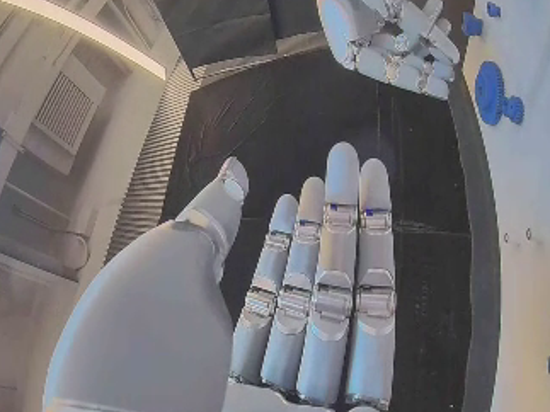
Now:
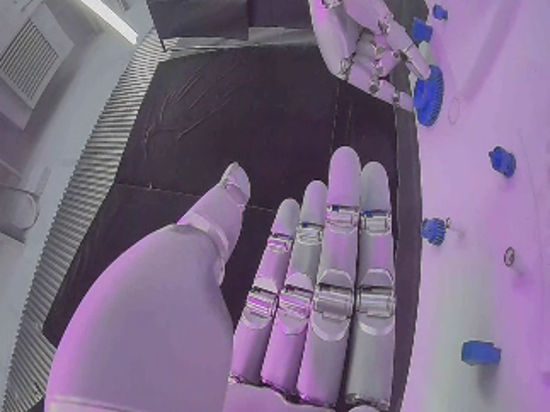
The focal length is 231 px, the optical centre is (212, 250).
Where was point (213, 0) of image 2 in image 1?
[236, 21]
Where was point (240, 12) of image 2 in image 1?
[266, 27]
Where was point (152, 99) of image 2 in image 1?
[189, 129]
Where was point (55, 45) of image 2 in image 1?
[88, 92]
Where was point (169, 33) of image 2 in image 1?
[197, 61]
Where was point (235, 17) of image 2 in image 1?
[261, 33]
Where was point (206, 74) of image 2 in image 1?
[241, 95]
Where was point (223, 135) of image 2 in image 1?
[267, 154]
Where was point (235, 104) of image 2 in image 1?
[274, 121]
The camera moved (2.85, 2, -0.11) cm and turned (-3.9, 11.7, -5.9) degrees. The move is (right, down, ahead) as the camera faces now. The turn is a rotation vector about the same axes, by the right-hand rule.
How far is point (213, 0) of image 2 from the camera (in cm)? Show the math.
Match in image 1: (236, 21)
Lens distortion: small
With the camera's turn undone = (236, 21) rotated by (3.9, -11.7, 5.9) degrees = (215, -8)
Shift in y = -8 - 0 = -8 px, too small to triangulate
Depth ~ 96.0 cm
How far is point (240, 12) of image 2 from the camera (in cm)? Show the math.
Match in image 1: (266, 27)
Lens distortion: too large to triangulate
Depth ~ 97.1 cm
